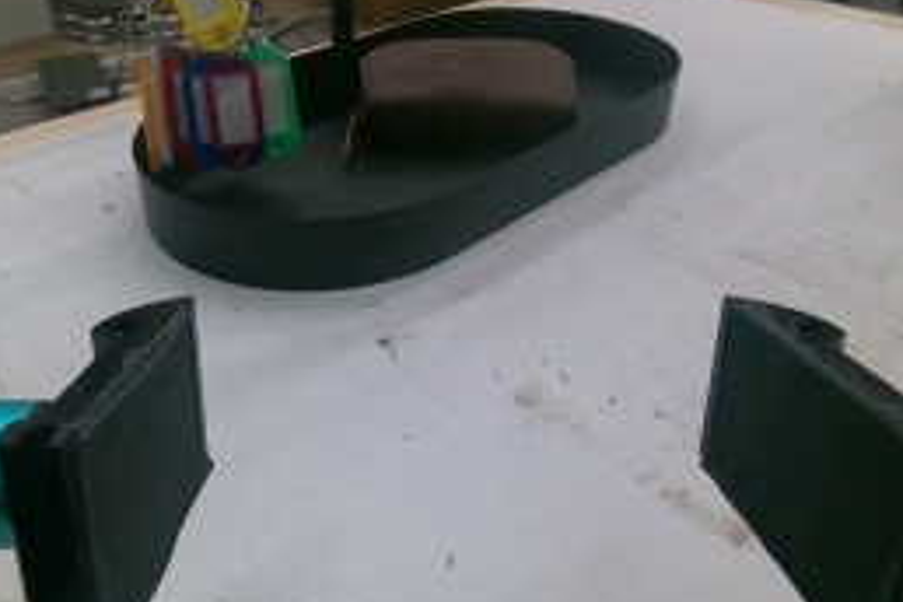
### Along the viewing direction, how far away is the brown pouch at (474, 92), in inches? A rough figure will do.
14 in

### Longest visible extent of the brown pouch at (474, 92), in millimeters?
100 mm

